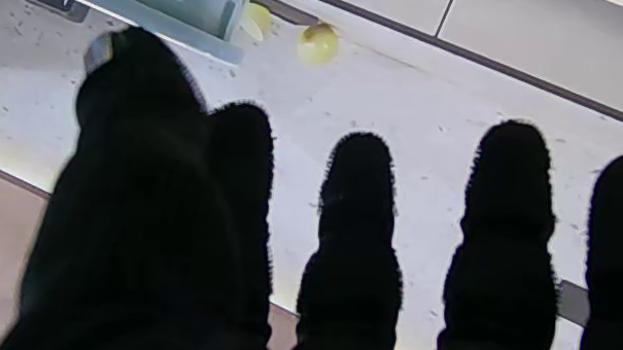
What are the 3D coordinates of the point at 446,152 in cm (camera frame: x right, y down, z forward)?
(13.9, -2.3, 57.0)

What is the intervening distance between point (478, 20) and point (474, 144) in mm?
127

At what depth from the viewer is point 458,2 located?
55.3 centimetres

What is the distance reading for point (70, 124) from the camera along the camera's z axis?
66.7 centimetres

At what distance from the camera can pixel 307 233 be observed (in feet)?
2.01

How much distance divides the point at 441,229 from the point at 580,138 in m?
0.17

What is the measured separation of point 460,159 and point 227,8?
0.31m

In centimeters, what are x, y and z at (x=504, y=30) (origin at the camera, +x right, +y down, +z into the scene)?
(19.4, -14.6, 54.6)

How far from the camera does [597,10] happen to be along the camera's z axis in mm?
525

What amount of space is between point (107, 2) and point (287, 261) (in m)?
0.37

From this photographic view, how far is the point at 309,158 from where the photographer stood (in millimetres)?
605

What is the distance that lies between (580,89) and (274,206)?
34.1 cm

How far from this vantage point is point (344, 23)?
0.58 metres

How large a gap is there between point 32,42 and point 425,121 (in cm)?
45.3

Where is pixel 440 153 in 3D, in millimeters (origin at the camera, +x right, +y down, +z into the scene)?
(133, -22, 571)

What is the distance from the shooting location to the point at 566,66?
537 mm

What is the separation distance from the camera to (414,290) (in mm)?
594

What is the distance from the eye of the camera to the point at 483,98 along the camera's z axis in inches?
21.90
